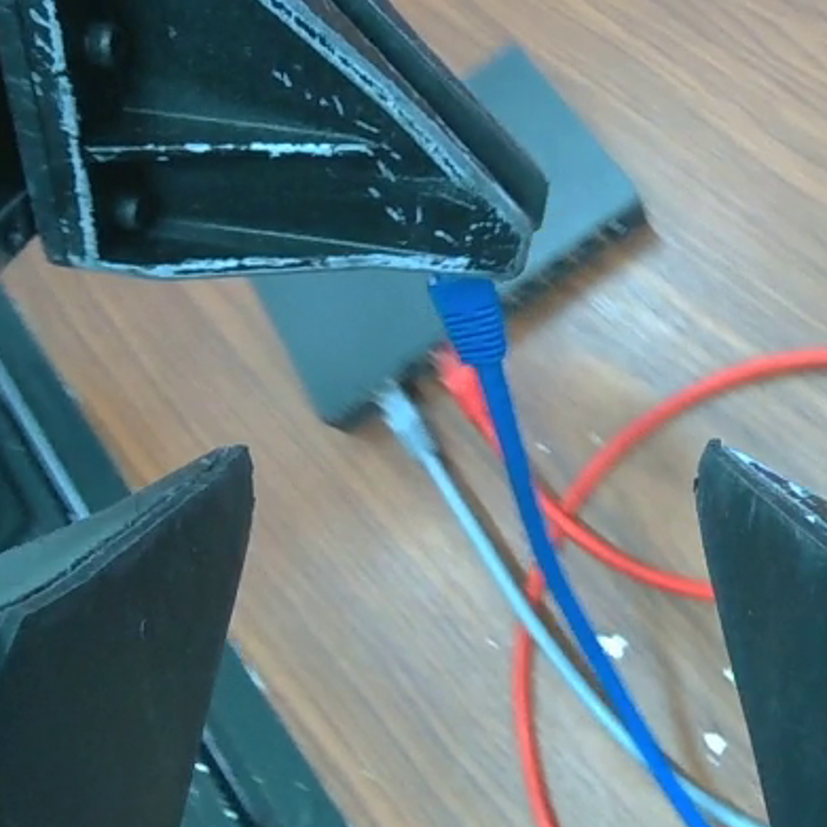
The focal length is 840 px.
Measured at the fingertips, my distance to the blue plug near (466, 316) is 1.5 in.
